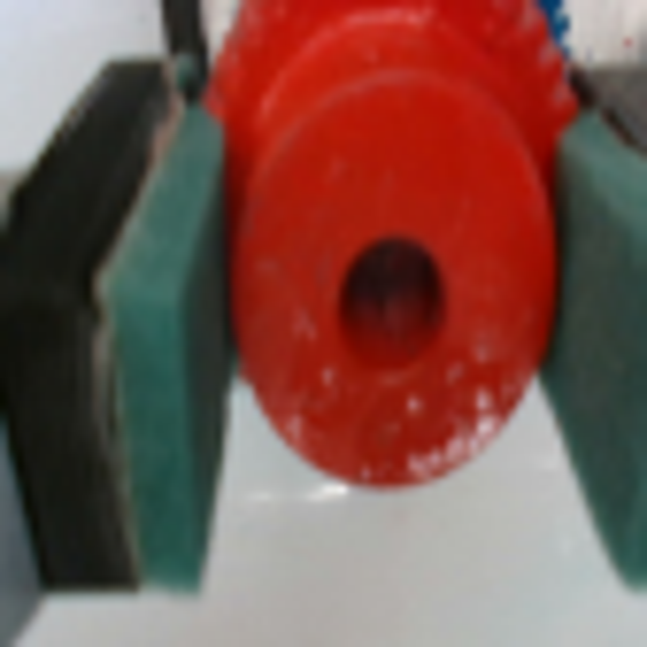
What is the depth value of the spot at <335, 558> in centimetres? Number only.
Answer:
32.1
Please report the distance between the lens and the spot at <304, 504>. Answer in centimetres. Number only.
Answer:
31.2
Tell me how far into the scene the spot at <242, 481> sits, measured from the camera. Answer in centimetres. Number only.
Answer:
30.8
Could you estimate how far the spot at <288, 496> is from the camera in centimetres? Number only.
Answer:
31.1
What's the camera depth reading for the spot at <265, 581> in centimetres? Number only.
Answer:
32.7
